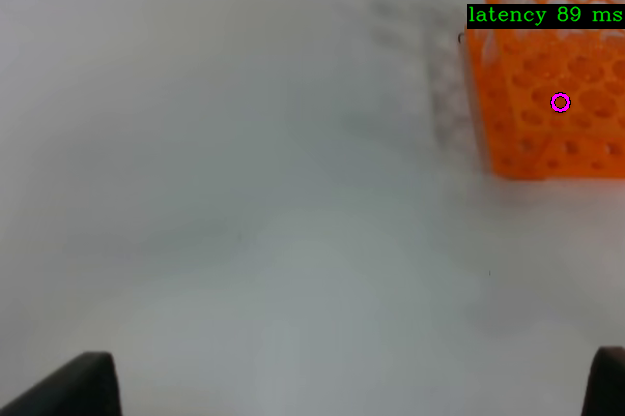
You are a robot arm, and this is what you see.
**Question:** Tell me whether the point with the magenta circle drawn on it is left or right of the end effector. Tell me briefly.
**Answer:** Should be right.

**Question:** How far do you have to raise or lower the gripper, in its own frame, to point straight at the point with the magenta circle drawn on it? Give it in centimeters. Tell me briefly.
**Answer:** Target offset 3 cm up.

